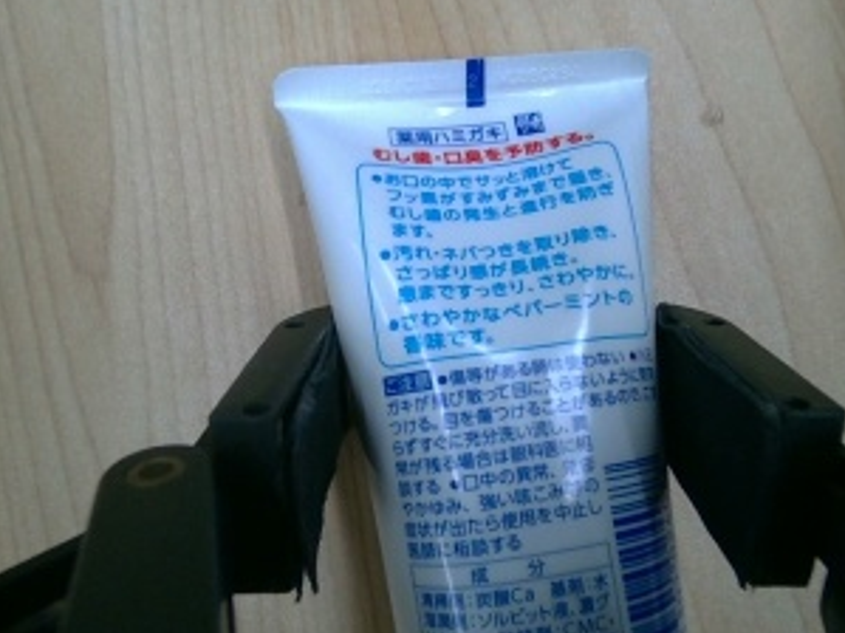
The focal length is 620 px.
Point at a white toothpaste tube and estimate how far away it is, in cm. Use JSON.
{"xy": [473, 156], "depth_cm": 8.1}
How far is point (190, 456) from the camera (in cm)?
6.4
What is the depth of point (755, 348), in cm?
7.9
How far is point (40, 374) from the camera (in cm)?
10.5
